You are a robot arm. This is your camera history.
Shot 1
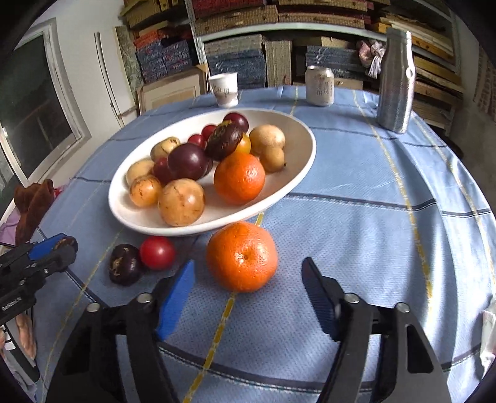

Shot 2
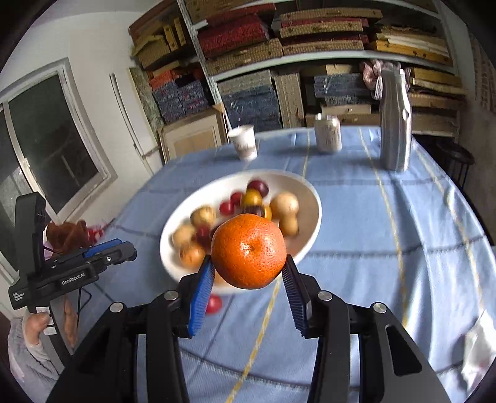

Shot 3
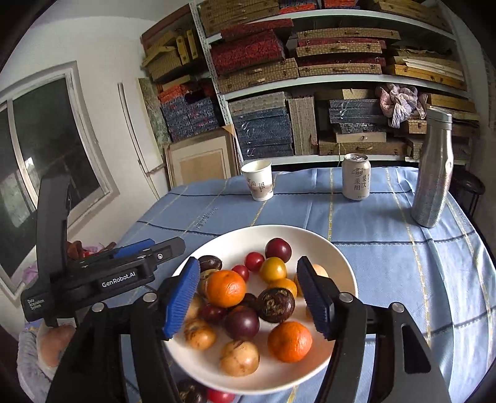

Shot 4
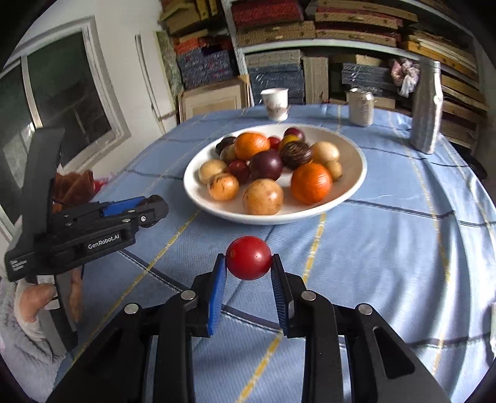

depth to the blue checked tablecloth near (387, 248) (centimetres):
15.6
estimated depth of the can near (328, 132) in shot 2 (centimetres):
39.1
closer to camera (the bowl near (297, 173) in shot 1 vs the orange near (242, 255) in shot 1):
orange
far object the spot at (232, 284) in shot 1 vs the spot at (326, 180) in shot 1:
spot at (326, 180) in shot 1
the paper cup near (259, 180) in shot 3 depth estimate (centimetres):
43.3
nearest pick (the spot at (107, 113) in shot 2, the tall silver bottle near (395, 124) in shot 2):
tall silver bottle near (395, 124) in shot 2
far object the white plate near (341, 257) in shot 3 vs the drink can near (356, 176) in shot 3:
drink can
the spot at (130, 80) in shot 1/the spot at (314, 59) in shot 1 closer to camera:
spot at (314, 59) in shot 1
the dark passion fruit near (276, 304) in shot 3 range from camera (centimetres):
17.3
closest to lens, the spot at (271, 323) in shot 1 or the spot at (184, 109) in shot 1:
spot at (271, 323) in shot 1
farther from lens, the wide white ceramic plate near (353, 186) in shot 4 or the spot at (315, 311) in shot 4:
wide white ceramic plate near (353, 186) in shot 4
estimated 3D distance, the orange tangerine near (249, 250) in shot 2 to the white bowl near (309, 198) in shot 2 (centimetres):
20.1
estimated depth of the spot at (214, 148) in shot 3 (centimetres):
128.9
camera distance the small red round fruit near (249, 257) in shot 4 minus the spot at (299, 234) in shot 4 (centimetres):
-8.0
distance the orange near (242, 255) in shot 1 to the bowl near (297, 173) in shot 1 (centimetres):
8.7
